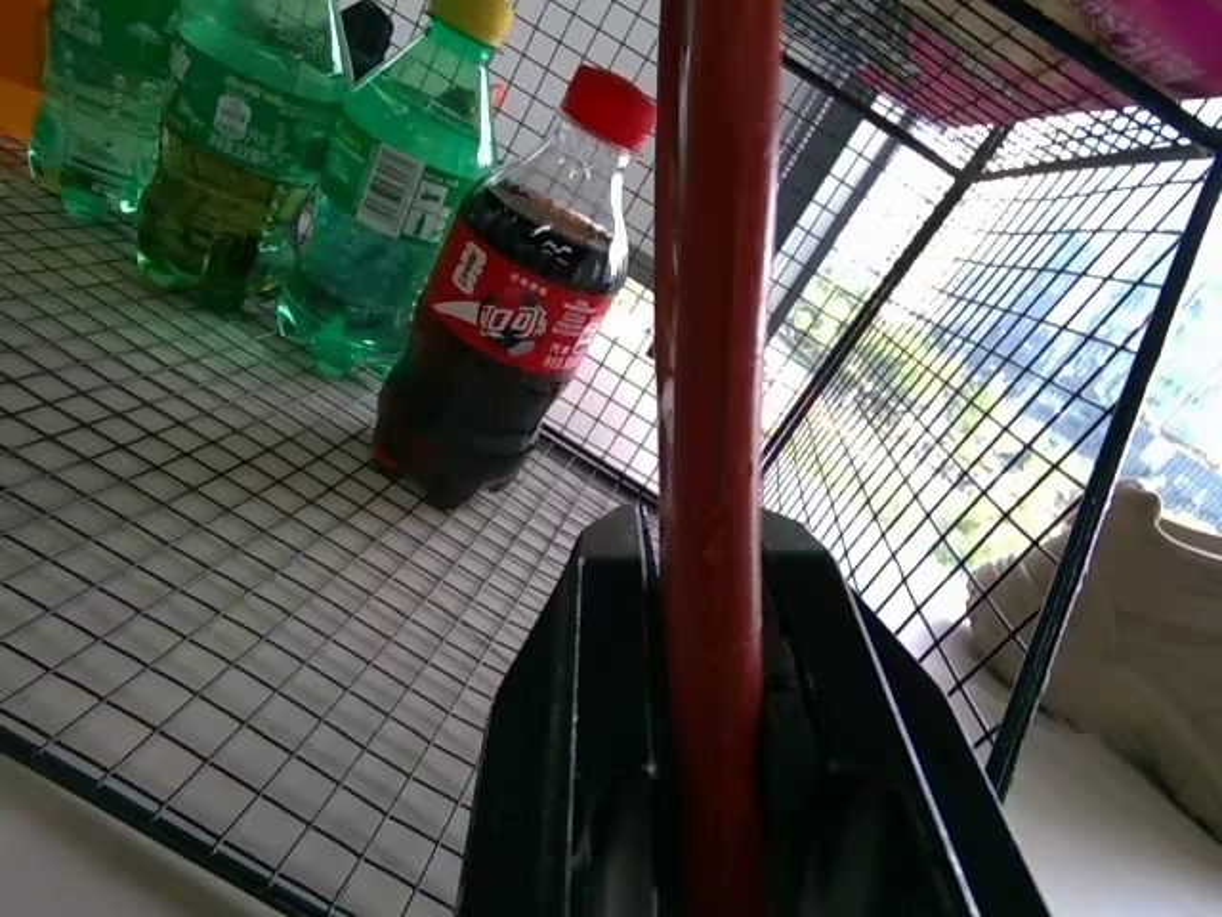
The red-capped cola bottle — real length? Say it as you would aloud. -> fifteen centimetres
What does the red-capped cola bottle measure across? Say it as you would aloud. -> six centimetres
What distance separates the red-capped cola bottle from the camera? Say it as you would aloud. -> twenty-four centimetres
